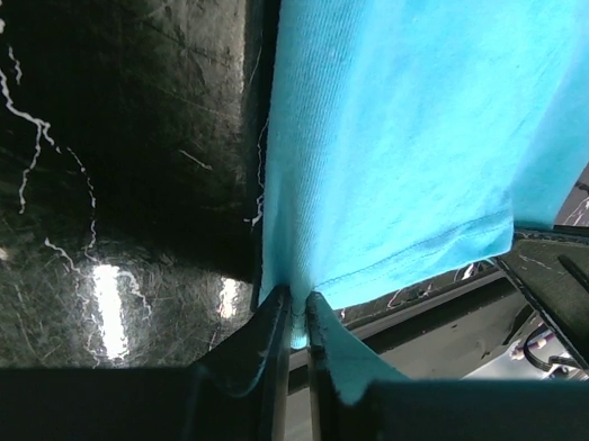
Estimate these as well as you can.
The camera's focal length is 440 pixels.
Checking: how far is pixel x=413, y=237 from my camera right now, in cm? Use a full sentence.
The camera sees pixel x=413, y=237 at a depth of 16 centimeters.
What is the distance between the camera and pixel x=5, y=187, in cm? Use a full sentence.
The z-distance from the camera to pixel x=5, y=187 is 8 centimeters.
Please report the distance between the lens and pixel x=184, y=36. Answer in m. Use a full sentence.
Pixel x=184, y=36 sits 0.09 meters from the camera.
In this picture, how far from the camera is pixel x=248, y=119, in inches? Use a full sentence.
The z-distance from the camera to pixel x=248, y=119 is 4 inches.
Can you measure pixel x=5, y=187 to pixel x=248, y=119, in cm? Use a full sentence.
Going straight from pixel x=5, y=187 to pixel x=248, y=119 covers 5 centimeters.
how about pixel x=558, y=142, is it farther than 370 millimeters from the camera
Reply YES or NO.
NO.
